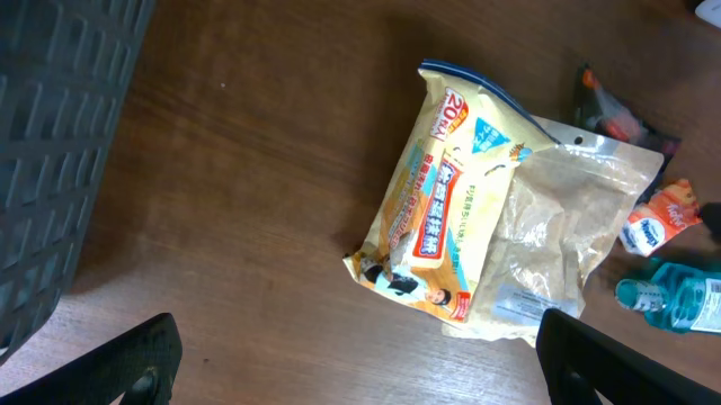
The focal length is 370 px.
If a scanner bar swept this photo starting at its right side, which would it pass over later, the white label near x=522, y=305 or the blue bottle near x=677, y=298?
the white label

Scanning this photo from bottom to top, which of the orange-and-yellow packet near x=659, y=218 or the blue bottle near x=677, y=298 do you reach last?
the orange-and-yellow packet

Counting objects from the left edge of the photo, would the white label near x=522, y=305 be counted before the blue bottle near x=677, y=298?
yes

